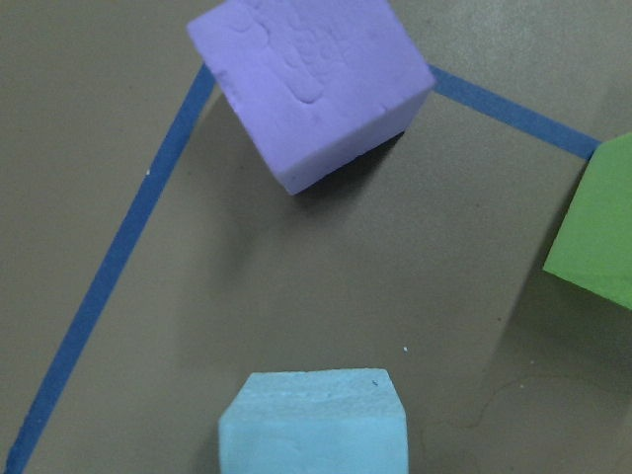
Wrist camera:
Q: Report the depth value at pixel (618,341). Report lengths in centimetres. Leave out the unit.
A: 19.3
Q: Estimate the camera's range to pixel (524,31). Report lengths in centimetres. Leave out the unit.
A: 19.9
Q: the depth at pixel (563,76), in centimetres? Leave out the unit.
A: 19.7
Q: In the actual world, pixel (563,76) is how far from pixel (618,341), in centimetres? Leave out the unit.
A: 11.6
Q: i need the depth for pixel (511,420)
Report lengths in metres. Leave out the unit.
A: 0.194
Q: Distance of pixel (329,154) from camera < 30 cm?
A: Yes.
